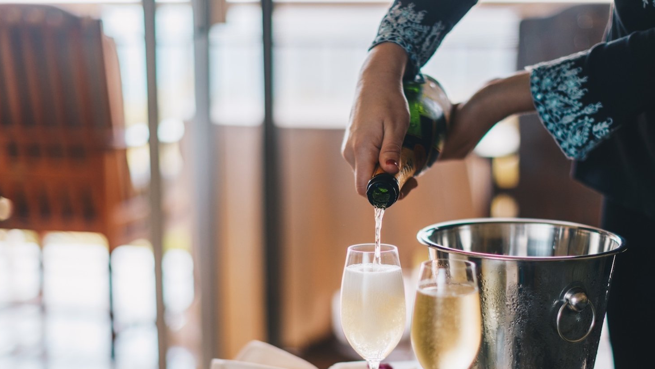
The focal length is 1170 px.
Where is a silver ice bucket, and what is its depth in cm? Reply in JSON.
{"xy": [530, 311], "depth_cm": 104.6}
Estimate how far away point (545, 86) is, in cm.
124.2
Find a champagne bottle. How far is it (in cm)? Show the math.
Position in the image: (415, 138)
Edges: (383, 207), (440, 85)
Apparent size = √((440 - 383)² + (207 - 85)²) = 135 px
Physical size ≈ 14.5 cm
Distance = focal length · physical size / apparent size = 1170 · 14.5 / 135 = 125.7 cm
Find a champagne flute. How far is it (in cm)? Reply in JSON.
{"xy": [445, 353], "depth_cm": 98.9}
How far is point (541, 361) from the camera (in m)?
1.065
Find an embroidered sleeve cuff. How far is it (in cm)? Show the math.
Position in the image: (569, 106)
Edges: (548, 62), (590, 150)
Apparent size = √((590 - 548)² + (150 - 62)²) = 98 px
Physical size ≈ 10.4 cm
Distance = focal length · physical size / apparent size = 1170 · 10.4 / 98 = 124.2 cm
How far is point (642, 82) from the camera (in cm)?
119.7
